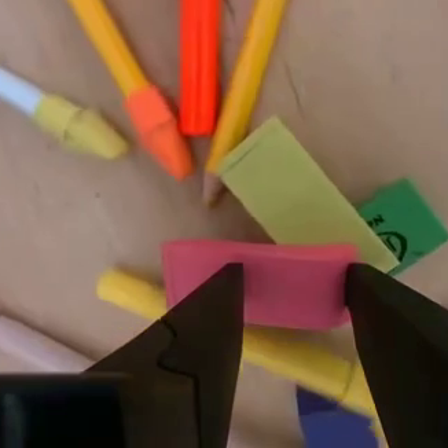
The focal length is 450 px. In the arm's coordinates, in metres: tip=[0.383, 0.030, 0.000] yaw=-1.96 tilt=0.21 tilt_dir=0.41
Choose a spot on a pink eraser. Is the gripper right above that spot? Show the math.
Pink eraser: pixel (259, 283)
Spot straight below the gripper: (304, 277)
Gap right in the image ≈ -0.010 m
Gap up in the image ≈ 0.001 m
Image right, in the arm's axes = (cos(yaw), sin(yaw)) = (cos(-1.96), sin(-1.96)) = (-0.379, -0.925)
Image up, in the arm's axes = (-sin(yaw), cos(yaw)) = (0.925, -0.379)
Move = gap right * image right + gap up * image up = -0.010 * (-0.379, -0.925) + 0.001 * (0.925, -0.379) = (0.005, 0.009) m
Target = tip + move = (0.383, 0.030) + (0.005, 0.009) = (0.388, 0.039) m
Length of the move = sqrt(0.005^2 + 0.009^2) = 0.010 m
Lined up (within 0.02 m)? 0.010 < 0.02, so yes
